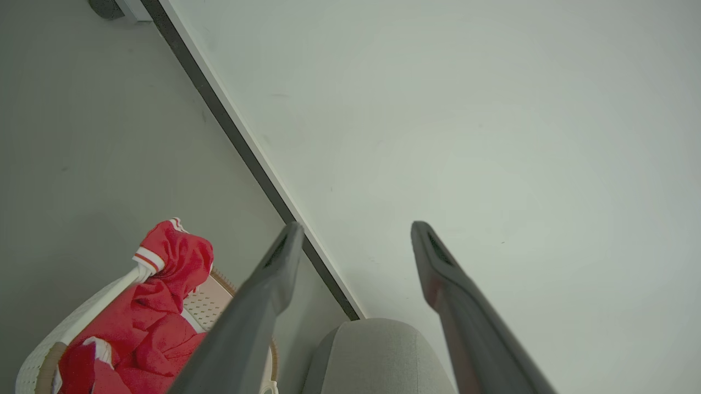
Q1. distance from camera to point (406,201) (inches)? Answer in a sentence.
A1. The z-distance from the camera to point (406,201) is 29.9 inches.

Q2. How far from point (357,32) is point (406,201) (inches)? Answer in a sentence.
A2. distance from point (406,201) to point (357,32) is roughly 16.9 inches

Q3. Checking: how far is point (170,211) from my camera right now (inches)? Answer in a sentence.
A3. Along the camera's viewing axis, point (170,211) is 20.9 inches out.

Q4. Tell me how far into the scene point (607,224) sits, measured from the camera. (in inches) Answer in a sentence.
A4. Point (607,224) appears at a camera distance of 27.0 inches.

